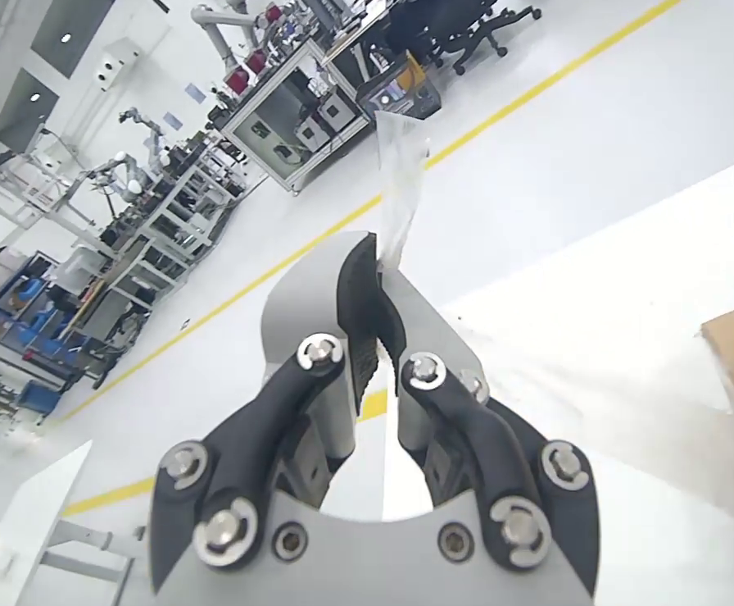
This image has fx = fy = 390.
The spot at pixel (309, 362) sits 9.2 cm from the camera.
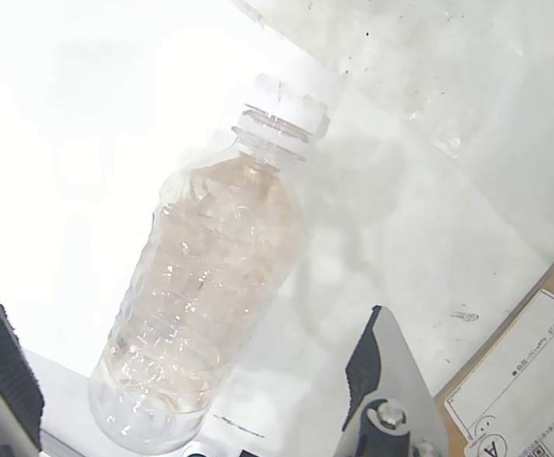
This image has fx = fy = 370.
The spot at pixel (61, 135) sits 18.4 cm from the camera.
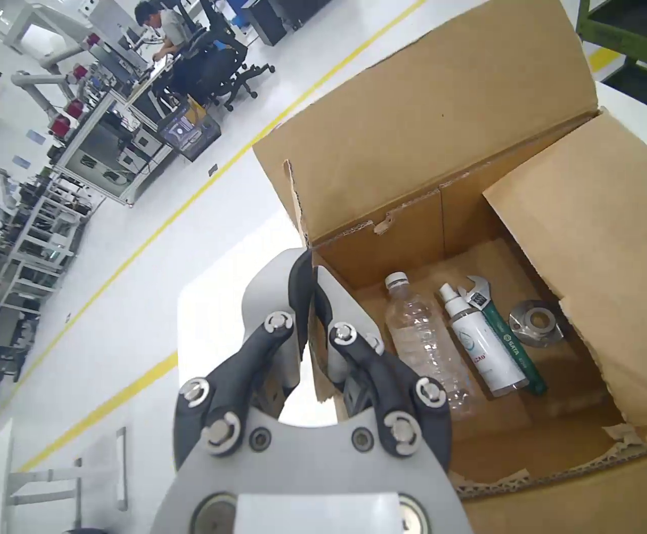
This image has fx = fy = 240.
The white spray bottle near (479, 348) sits 25.3 cm from the camera.
